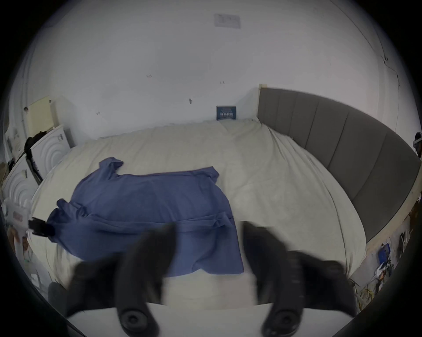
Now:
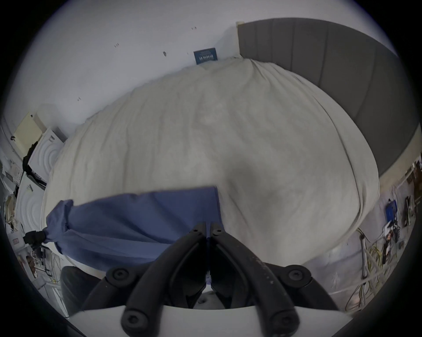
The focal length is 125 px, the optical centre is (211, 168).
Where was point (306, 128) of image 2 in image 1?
[314, 214]
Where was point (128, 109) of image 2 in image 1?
[150, 155]
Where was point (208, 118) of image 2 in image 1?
[237, 199]
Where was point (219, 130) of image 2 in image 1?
[248, 214]
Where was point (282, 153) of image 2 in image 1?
[294, 239]
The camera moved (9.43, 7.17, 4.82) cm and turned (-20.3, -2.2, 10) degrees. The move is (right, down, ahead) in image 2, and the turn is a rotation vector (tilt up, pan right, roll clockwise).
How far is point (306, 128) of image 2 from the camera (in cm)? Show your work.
Match in image 1: (314, 214)
Lens distortion: too large to triangulate
Estimated depth ≈ 21.5 cm
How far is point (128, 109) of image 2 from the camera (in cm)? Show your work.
Match in image 1: (150, 155)
Lens distortion: too large to triangulate
Estimated depth ≈ 44.4 cm
